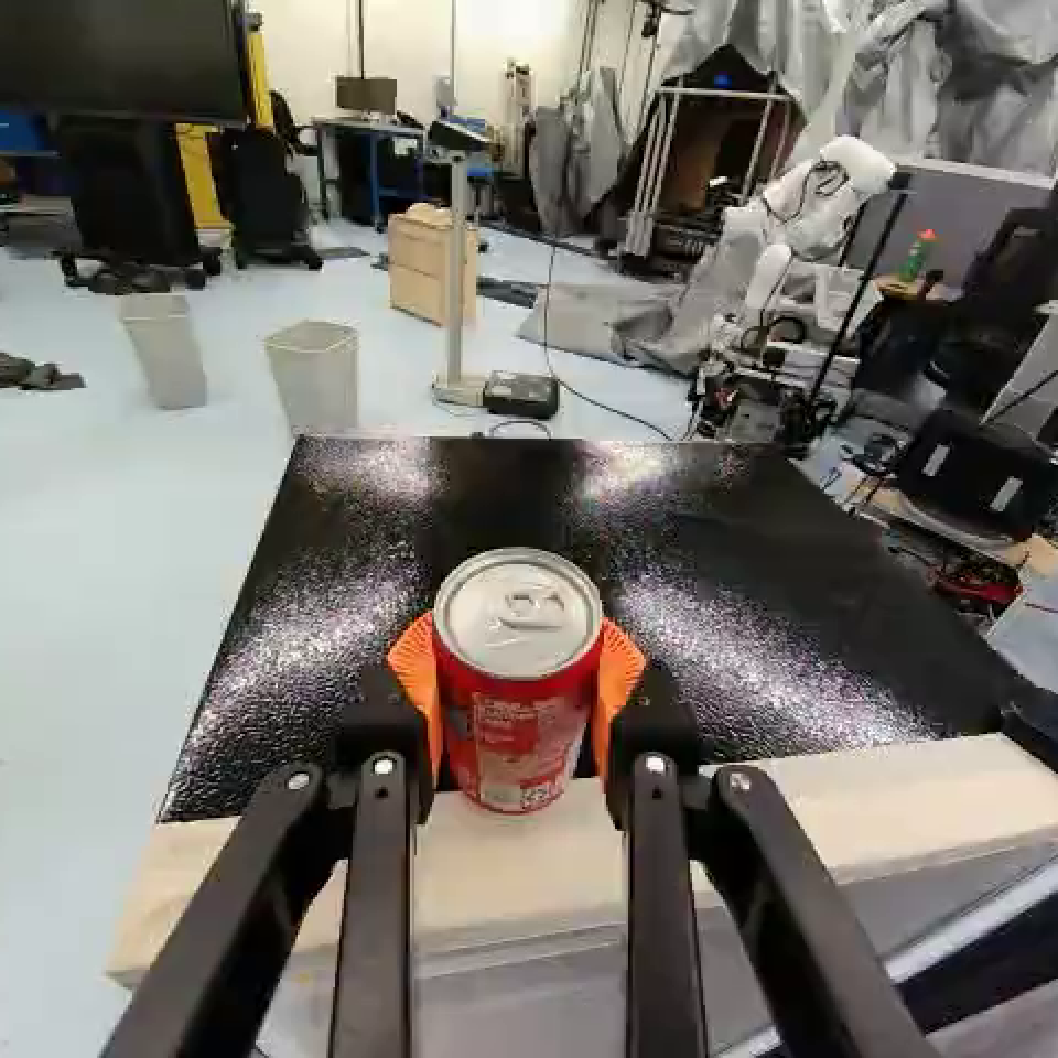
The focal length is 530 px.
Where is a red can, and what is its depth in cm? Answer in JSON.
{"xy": [514, 611], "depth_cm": 18.2}
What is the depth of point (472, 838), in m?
0.216
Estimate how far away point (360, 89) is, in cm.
535.7
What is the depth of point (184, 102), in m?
2.794
